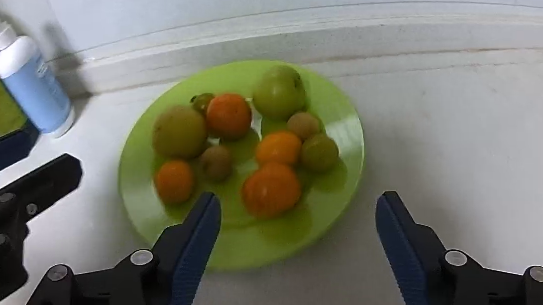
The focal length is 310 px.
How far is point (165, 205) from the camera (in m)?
0.229
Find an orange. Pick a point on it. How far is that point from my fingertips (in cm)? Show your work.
Where the fingertips would meet: at (300, 198), depth: about 12.9 cm
Orange: at (270, 188), depth: about 20.1 cm
Ahead = object depth - fingertip depth = 20.1 - 12.9 = 7.2 cm
Right of the fingertips: about -2.0 cm
Down from the fingertips: about 1.3 cm
Total distance = sqrt(ahead^2 + right^2 + down^2) = sqrt(7.2^2 + (-2.0)^2 + 1.3^2) = 7.6 cm
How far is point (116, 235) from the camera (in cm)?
22.2
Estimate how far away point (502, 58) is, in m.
0.341
